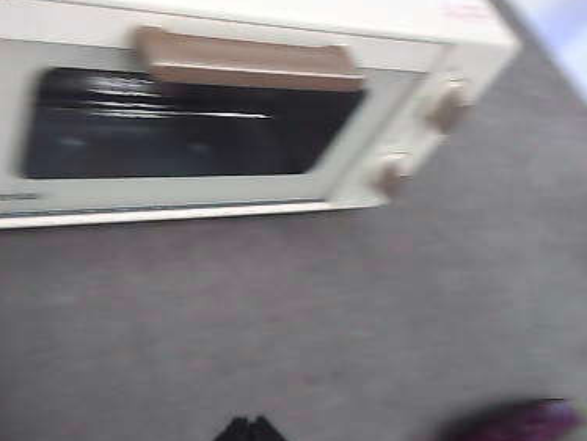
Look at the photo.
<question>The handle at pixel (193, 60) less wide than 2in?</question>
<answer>Yes</answer>
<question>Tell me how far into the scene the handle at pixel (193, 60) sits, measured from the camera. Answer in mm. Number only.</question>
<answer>352</answer>
